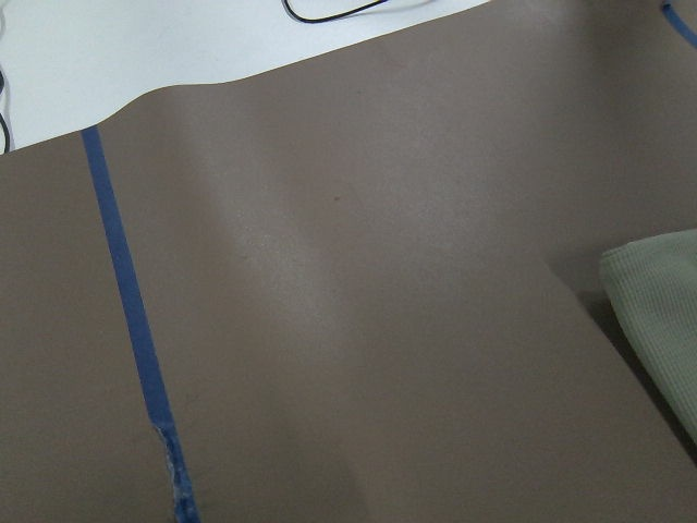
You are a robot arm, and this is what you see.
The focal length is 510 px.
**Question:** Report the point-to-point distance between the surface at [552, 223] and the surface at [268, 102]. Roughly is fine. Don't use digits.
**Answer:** nineteen centimetres

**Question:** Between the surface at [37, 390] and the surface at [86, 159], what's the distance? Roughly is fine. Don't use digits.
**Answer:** fourteen centimetres

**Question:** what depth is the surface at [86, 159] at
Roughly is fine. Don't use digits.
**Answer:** thirty-one centimetres

